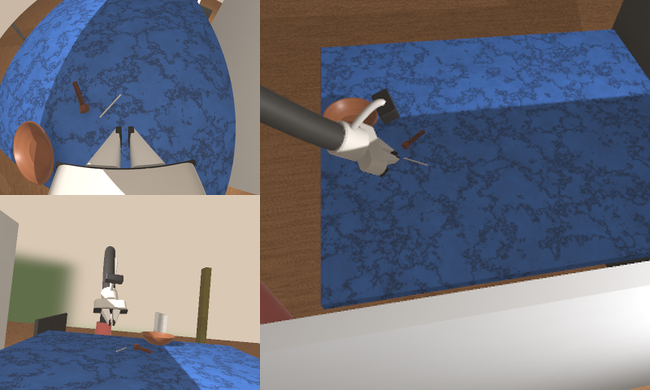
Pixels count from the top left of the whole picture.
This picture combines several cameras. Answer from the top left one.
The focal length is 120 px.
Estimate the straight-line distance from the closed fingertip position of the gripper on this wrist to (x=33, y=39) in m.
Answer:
0.52

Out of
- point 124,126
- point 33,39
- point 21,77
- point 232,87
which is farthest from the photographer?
point 232,87

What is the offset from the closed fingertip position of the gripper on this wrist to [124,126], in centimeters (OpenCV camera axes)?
(-0.4, 1.2, 7.4)

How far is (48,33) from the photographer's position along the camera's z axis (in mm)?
322

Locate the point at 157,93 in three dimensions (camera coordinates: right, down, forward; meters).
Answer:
(0.056, -0.009, 0.238)

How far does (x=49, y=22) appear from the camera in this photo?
0.35 metres

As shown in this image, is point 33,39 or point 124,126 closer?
point 124,126

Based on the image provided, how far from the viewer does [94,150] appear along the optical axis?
19.7cm

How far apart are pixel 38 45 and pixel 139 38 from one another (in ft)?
1.18

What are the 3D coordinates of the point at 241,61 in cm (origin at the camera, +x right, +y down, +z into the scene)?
(52.2, -17.1, 34.6)

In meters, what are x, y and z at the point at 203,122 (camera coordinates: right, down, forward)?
(0.162, 0.055, 0.215)

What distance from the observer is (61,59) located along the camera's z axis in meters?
0.27

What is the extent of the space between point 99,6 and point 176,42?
1.163 feet

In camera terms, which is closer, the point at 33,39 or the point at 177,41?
the point at 177,41

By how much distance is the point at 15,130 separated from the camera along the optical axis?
0.20m

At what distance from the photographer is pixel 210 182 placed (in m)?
0.17

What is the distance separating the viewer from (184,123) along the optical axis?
0.707ft

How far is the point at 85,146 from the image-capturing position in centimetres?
19.9

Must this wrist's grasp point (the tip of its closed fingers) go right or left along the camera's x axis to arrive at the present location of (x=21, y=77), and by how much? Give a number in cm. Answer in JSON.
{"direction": "left", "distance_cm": 34.6}

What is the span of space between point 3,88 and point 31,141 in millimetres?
279

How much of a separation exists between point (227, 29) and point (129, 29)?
0.61 metres

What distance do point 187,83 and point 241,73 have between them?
1.300 feet

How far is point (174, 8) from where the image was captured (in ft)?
1.24

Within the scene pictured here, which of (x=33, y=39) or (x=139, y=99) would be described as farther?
(x=33, y=39)

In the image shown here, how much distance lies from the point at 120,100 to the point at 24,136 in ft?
0.83

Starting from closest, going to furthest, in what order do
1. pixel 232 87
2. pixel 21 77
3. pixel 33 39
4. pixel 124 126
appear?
pixel 124 126 < pixel 21 77 < pixel 33 39 < pixel 232 87
